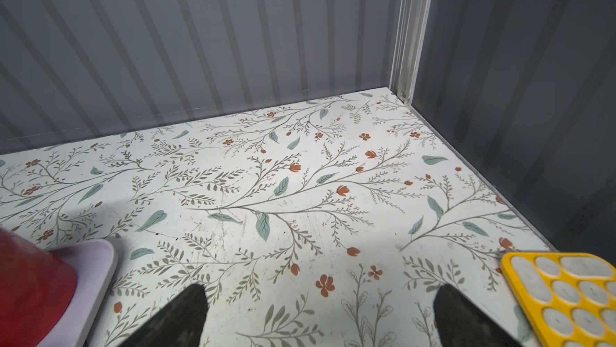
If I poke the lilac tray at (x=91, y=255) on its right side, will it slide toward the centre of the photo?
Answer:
no
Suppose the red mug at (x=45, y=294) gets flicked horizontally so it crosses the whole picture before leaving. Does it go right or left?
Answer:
right
